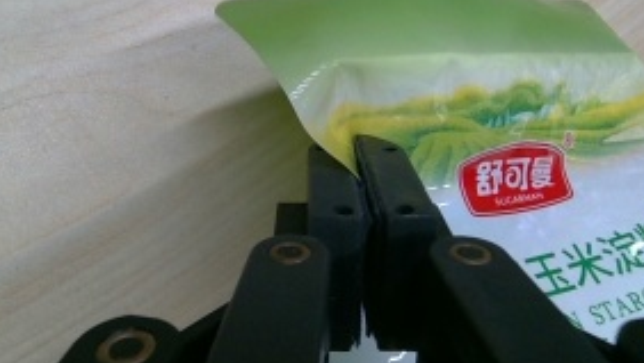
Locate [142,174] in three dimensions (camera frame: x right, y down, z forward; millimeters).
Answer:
(-43, -2, 119)

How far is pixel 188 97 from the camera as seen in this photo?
4.99 inches

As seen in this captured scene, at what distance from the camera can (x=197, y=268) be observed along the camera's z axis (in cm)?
11.9

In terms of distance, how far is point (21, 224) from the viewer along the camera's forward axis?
107 millimetres

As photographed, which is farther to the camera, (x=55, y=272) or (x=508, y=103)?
(x=508, y=103)

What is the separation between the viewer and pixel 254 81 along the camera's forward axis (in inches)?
5.28

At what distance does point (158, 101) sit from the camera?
0.124 metres

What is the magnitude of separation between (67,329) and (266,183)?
56mm

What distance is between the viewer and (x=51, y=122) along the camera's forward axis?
114 mm

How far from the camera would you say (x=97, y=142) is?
0.116 m

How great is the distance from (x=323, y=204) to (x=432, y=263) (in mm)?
22

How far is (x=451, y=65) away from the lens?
120 mm

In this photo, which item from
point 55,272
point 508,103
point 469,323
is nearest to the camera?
point 469,323

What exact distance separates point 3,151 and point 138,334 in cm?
7.1

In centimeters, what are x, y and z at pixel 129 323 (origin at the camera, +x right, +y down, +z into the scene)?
(-2.5, 1.8, 6.4)

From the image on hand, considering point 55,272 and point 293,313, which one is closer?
point 293,313

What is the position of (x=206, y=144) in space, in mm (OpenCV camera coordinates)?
(-29, -9, 126)

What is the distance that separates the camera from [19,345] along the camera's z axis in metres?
0.103

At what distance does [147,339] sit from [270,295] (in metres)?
0.016

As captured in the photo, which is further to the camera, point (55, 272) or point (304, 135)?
point (304, 135)

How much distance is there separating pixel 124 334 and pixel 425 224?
4.8cm

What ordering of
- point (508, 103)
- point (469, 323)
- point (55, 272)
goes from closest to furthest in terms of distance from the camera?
point (469, 323) → point (55, 272) → point (508, 103)

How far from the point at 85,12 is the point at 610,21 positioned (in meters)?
0.186
